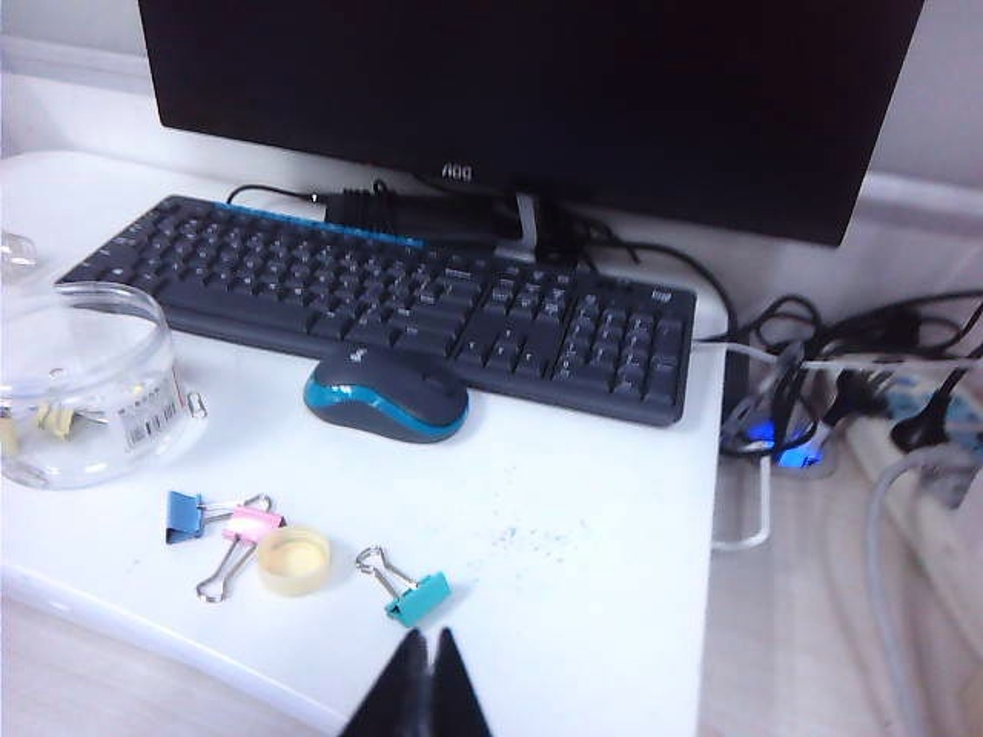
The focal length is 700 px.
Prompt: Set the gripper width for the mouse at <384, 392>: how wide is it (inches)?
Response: 2.0 inches

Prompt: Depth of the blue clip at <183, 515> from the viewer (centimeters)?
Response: 33.9 centimeters

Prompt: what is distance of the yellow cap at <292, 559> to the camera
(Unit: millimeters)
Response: 324 millimeters

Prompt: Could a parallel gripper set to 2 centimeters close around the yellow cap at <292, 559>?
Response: No

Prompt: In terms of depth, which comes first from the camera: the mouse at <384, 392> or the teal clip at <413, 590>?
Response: The teal clip

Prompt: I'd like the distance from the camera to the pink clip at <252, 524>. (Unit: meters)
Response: 0.337 meters

